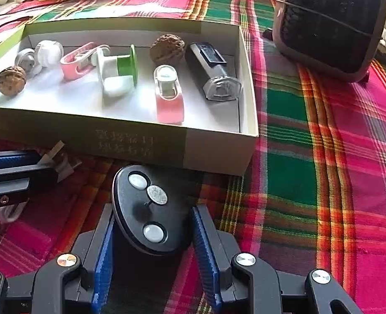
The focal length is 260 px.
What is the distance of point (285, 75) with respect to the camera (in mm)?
231

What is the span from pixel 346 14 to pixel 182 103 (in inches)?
7.23

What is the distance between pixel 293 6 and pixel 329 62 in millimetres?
65

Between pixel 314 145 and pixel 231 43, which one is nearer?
pixel 314 145

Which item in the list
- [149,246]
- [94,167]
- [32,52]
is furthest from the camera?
[32,52]

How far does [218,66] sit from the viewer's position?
0.619 ft

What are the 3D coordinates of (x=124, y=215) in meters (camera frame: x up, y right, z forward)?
(-0.024, -0.027, 0.100)

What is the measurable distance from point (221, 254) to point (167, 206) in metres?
0.041

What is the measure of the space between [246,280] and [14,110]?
0.496 feet

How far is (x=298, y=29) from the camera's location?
8.67 inches

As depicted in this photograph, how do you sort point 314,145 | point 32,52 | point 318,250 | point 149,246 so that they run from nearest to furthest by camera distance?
point 149,246 < point 318,250 < point 314,145 < point 32,52

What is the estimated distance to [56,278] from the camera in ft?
0.211

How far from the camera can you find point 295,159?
16.7 centimetres

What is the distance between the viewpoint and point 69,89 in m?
0.194

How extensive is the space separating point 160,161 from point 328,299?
114 millimetres

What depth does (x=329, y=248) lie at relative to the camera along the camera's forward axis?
0.128m

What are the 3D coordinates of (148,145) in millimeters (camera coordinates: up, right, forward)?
(6, -24, 138)

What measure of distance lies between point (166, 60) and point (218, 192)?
124mm

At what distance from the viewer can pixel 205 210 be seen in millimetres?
114

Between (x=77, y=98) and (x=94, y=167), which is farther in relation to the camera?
(x=77, y=98)

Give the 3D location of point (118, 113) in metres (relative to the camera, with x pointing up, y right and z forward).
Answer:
(0.031, -0.054, 0.179)

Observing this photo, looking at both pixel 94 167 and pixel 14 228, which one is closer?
pixel 14 228

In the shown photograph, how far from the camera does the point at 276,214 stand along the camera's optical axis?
14.1 cm
